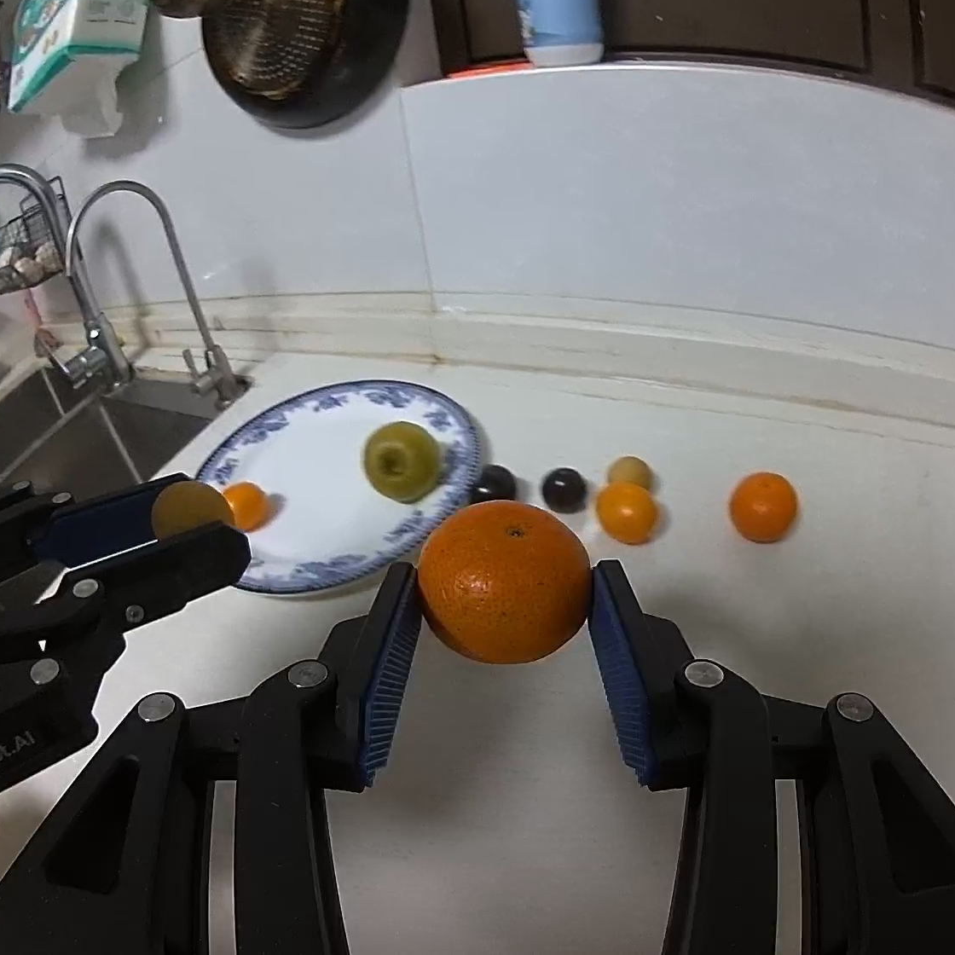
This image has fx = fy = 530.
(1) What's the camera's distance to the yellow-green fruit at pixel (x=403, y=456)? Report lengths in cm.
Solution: 31.1 cm or so.
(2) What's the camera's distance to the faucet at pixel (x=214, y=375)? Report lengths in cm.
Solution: 48.0 cm or so.
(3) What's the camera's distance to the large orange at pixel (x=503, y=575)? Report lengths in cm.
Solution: 10.7 cm or so.
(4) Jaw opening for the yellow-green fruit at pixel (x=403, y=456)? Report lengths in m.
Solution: About 0.047 m, judging by the image.
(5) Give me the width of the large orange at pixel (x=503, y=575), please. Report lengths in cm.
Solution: Something like 3.9 cm.
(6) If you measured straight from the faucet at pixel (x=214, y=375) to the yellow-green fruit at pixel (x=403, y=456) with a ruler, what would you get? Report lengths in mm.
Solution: My estimate is 300 mm.
